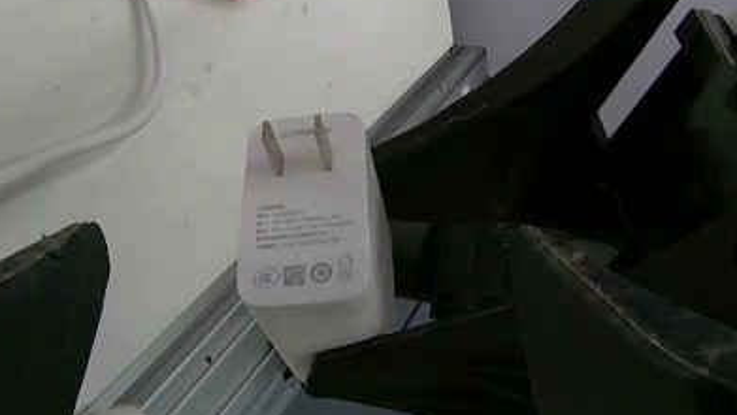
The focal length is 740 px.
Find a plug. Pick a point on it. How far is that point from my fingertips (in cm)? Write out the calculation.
Where the fingertips would meet: pixel (306, 243), depth ≈ 14.9 cm
Plug: pixel (315, 248), depth ≈ 17.5 cm
Forward = object depth - fingertip depth = 17.5 - 14.9 = 2.6 cm
Right of the fingertips ≈ 0.1 cm
Down from the fingertips ≈ 0.4 cm
Straight-line distance = √(forward² + right² + down²) = √(2.6² + 0.1² + 0.4²) = 2.6 cm
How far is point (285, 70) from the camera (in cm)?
44.9
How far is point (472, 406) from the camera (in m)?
0.20
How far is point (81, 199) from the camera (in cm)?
31.9
